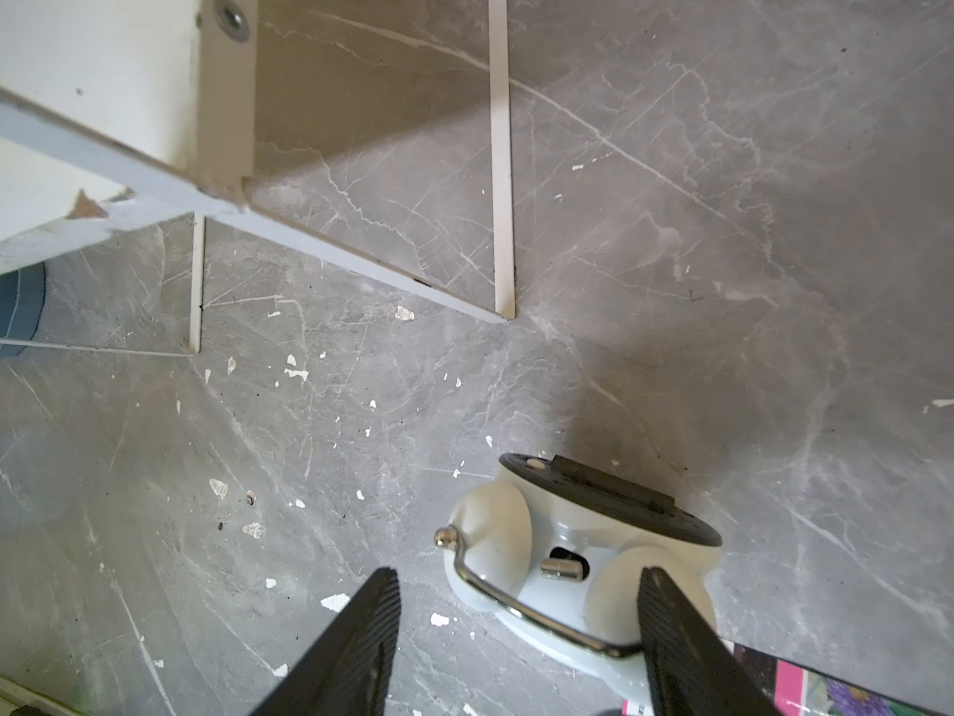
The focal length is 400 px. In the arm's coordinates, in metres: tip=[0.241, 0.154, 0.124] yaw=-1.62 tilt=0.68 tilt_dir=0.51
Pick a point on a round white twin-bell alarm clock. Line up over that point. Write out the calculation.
Round white twin-bell alarm clock: pixel (575, 526)
Going straight down, the gripper lands at: (534, 566)
Error right in the picture ≈ 0.010 m
Error up in the picture ≈ 0.008 m
Picture right, in the arm's axes = (cos(yaw), sin(yaw)) = (cos(-1.62), sin(-1.62)) = (-0.049, -0.999)
Picture up, in the arm's axes = (-sin(yaw), cos(yaw)) = (0.999, -0.049)
Move = error right × picture right + error up × picture up = 0.010 × (-0.049, -0.999) + 0.008 × (0.999, -0.049) = (0.008, -0.010) m
Goal = tip + move = (0.241, 0.154) + (0.008, -0.010) = (0.249, 0.144) m
Distance to move = √(0.008² + (-0.010)²) = 0.013 m
Lined up already (within 0.02 m)? 0.013 < 0.02, so yes
